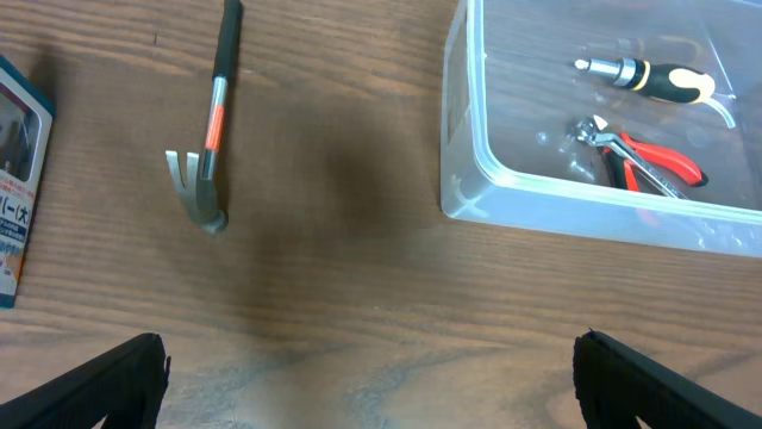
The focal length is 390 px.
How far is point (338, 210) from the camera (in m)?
0.27
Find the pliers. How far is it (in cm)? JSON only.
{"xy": [631, 155], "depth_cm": 29.9}
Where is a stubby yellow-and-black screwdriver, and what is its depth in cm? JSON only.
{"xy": [668, 82], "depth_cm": 33.0}
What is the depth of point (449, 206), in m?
0.27
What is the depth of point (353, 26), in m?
0.32
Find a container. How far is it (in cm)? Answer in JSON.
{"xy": [525, 176], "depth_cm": 18.7}
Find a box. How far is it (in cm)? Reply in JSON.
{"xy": [27, 112], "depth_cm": 23.2}
